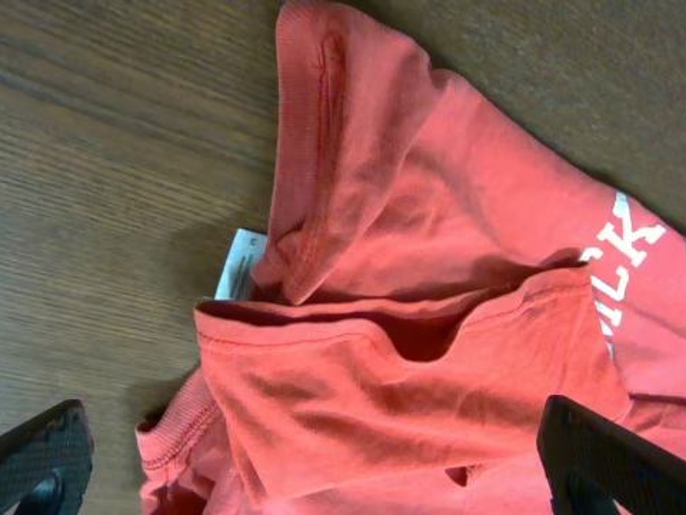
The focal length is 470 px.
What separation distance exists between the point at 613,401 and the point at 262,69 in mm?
252

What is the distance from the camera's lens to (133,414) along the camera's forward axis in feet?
0.634

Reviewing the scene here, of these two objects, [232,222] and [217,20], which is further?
[232,222]

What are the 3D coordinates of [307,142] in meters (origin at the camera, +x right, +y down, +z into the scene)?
(-0.013, -0.042, 0.168)

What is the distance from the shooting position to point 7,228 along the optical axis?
15.4cm

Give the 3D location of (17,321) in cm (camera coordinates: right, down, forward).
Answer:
(-12.1, 2.4, 16.5)

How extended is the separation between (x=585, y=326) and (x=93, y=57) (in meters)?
0.247

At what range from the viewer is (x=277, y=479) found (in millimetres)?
200

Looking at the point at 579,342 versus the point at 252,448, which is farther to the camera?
the point at 579,342

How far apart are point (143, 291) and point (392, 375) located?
4.38 inches

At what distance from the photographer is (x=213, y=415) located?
0.198 meters

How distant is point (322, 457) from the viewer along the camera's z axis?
202 millimetres

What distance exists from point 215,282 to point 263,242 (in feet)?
0.083

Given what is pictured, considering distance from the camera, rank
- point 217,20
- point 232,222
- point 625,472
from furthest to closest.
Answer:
point 232,222, point 217,20, point 625,472

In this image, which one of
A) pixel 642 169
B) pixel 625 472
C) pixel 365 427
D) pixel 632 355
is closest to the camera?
pixel 625 472

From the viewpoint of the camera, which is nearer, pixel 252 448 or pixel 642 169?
pixel 252 448

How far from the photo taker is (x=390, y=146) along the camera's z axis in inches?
6.73

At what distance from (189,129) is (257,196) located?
0.035 metres

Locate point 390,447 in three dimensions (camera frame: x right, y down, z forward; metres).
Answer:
(0.022, 0.088, 0.216)

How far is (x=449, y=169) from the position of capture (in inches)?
7.51

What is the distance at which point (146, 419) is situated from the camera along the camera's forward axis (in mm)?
196

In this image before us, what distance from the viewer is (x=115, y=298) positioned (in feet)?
0.569

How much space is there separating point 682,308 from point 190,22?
288mm
